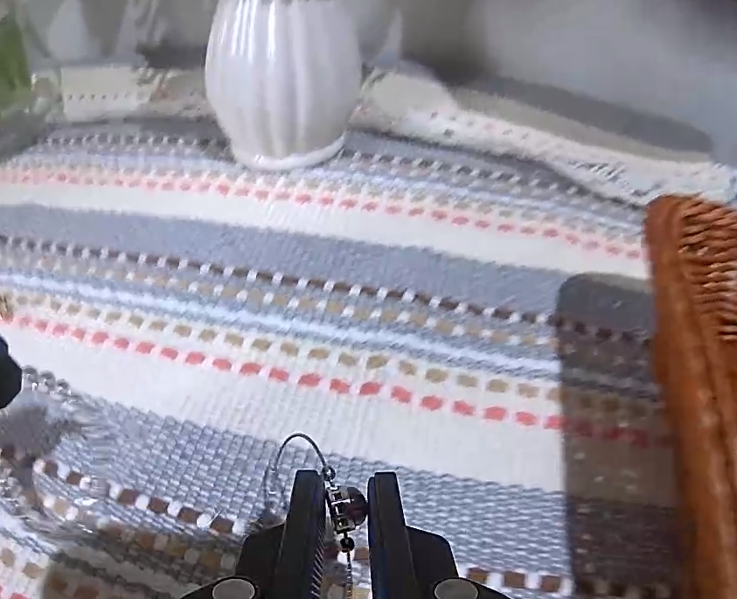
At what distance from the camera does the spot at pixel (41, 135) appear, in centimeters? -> About 38.3 centimeters.
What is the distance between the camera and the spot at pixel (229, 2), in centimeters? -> About 26.4 centimeters.
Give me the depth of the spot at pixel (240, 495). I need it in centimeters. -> About 18.1 centimeters.
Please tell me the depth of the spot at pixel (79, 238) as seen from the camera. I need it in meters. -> About 0.285 meters.
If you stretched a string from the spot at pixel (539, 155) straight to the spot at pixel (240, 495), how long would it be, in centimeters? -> About 28.4 centimeters.
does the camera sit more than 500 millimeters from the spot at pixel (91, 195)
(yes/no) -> No.
